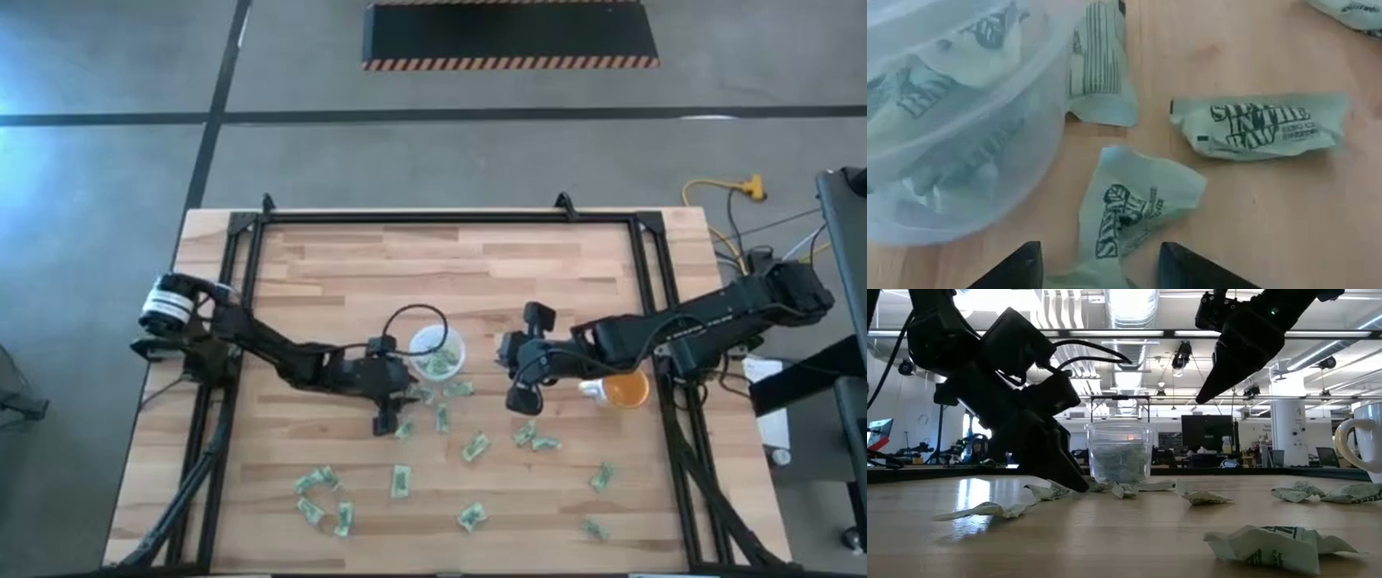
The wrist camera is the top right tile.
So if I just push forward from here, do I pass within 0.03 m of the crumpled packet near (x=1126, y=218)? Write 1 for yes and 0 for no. 1
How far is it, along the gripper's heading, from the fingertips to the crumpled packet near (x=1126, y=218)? 0.6 cm
